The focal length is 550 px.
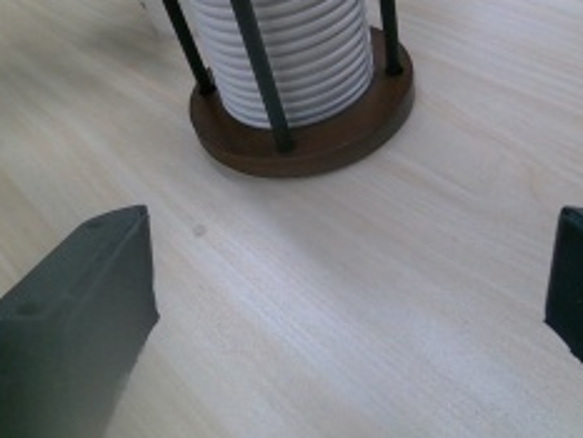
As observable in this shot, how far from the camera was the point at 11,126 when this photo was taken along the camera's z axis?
30.4 cm

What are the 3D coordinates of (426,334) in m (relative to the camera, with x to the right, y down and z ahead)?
(0.044, 0.037, 0.176)

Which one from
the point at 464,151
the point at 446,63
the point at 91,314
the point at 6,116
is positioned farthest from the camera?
the point at 6,116

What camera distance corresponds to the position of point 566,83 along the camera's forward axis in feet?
0.763

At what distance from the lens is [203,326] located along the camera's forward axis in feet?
0.642

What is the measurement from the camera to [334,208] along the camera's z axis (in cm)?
21.7

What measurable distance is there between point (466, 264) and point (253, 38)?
0.107 metres

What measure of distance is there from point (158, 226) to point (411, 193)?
0.106 m

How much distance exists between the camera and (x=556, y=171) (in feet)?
0.672

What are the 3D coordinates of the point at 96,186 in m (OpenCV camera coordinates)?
(-0.092, -0.015, 0.257)

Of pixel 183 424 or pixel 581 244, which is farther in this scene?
pixel 183 424

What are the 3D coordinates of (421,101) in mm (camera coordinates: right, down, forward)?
(59, -54, 245)

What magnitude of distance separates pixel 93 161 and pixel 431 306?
0.178m

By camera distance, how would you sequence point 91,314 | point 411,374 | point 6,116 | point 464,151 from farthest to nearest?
point 6,116, point 464,151, point 411,374, point 91,314

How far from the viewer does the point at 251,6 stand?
0.580ft

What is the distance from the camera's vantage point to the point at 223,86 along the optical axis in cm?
23.3

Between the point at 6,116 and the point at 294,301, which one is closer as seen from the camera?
the point at 294,301

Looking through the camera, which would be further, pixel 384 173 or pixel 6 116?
pixel 6 116

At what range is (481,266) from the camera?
7.33 inches

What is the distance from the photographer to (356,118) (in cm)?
22.9

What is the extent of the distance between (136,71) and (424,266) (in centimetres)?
20.8

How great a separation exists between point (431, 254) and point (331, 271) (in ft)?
0.119

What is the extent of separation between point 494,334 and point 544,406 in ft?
0.083
